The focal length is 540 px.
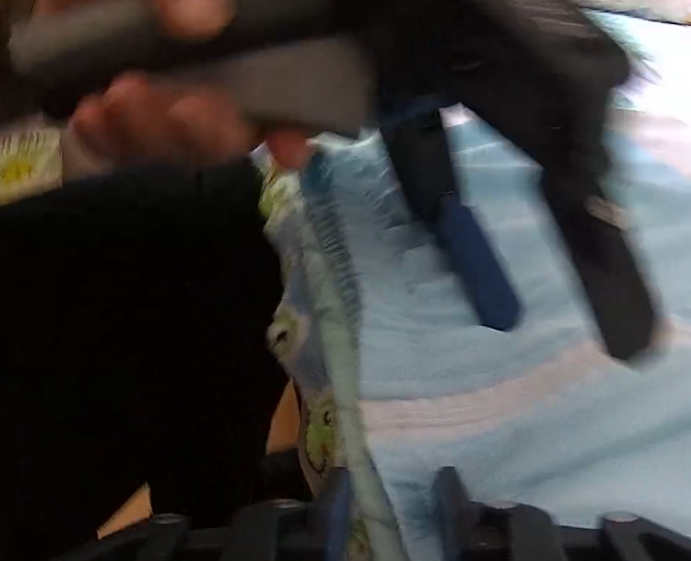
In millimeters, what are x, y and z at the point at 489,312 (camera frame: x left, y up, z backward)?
(-48, -10, -178)

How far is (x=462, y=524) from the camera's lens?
8.7cm

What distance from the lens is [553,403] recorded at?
15.8 cm

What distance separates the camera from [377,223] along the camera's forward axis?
0.707ft

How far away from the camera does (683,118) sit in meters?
0.391

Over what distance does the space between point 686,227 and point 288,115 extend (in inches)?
8.47

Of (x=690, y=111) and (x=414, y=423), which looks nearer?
(x=414, y=423)

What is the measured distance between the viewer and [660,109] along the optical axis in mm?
402

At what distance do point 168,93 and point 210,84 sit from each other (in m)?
0.012

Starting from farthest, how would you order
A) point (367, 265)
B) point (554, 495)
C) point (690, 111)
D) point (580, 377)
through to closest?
1. point (690, 111)
2. point (367, 265)
3. point (580, 377)
4. point (554, 495)

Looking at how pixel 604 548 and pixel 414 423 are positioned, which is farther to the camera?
pixel 414 423

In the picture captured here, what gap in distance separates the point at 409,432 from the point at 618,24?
0.789 meters

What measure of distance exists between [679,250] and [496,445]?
15.7cm

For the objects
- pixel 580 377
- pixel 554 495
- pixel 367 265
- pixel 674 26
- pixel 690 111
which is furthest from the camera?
pixel 674 26

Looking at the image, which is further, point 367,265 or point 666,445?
point 367,265

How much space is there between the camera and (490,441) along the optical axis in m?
0.146

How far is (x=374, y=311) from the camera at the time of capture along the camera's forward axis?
0.182 meters

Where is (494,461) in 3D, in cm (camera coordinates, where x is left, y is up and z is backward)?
(-4.1, -5.0, -14.1)

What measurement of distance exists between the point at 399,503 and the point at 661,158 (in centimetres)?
30.2

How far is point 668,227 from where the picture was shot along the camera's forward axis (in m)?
0.242

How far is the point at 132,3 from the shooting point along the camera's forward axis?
4.99 inches

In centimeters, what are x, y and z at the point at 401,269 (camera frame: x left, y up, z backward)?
(-2.0, 0.4, -19.7)

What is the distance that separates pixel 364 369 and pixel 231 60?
99mm
